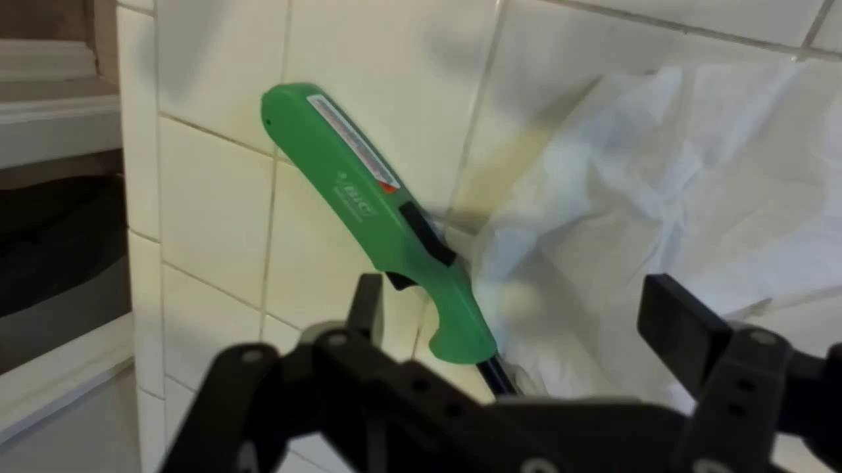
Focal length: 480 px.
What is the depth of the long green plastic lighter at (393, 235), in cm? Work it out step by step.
Physical size: about 17.2 cm
Opposite edges: (281, 85), (486, 359)
Apparent size = sqrt((486 - 281)^2 + (359 - 85)^2) = 342 px
Depth = focal length * physical size / apparent size = 480 * 17.2 / 342 = 24.1 cm
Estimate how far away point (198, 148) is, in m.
0.31
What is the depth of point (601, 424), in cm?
9.0
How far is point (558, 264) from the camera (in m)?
0.23
